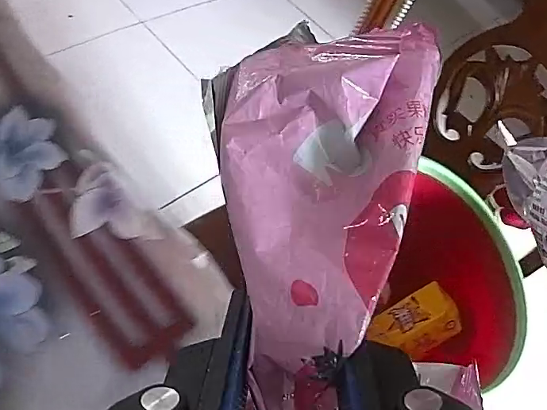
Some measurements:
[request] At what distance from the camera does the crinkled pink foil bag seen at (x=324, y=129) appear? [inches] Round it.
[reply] The crinkled pink foil bag seen at (x=324, y=129) sits about 4 inches away.
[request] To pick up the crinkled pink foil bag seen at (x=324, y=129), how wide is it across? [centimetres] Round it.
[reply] I'd say 4 centimetres.
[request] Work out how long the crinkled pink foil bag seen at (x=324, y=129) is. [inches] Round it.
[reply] close to 3 inches
